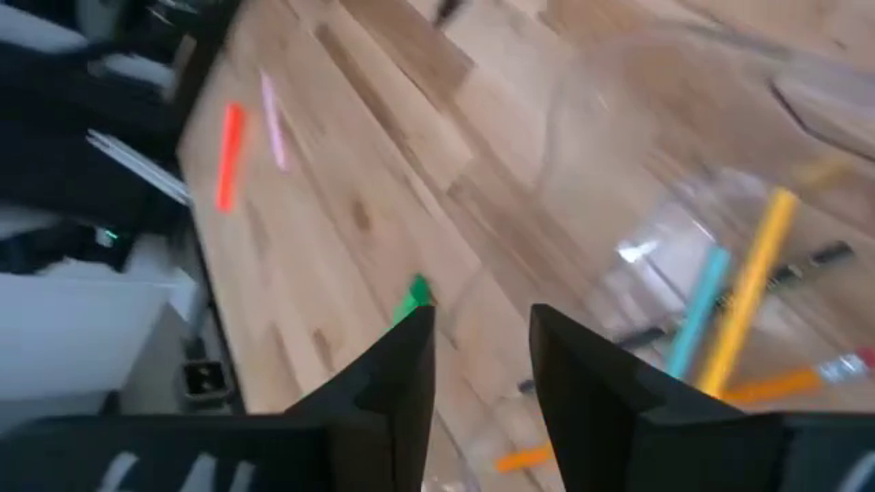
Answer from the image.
What's the depth of the pale pink pen at (278, 148) in this frame in cm? Answer in JSON.

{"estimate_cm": 48.5}

Does the end effector need a leftward or rightward shift to align with the yellow pencil at (773, 227)? Answer in JSON.

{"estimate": "right"}

how much to nudge the hand left or right for the pale pink pen at (278, 148)
Measure in cm. Answer in JSON. Use signs: + is left.

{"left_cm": 19.5}

